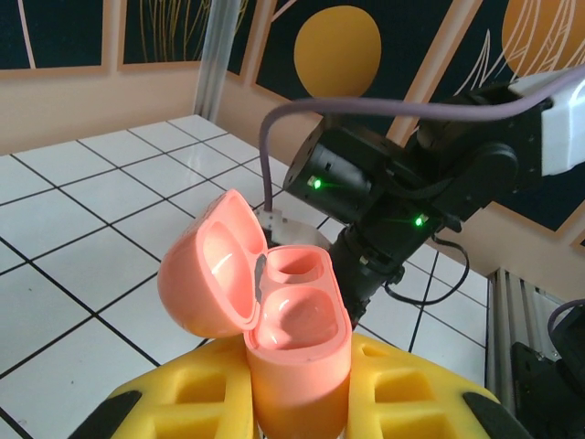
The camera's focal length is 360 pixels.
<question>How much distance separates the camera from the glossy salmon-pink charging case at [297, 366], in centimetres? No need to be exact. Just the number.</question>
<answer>6</answer>
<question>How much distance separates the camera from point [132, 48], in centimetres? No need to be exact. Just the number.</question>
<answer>62</answer>
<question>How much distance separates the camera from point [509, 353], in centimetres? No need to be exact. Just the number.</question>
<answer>51</answer>
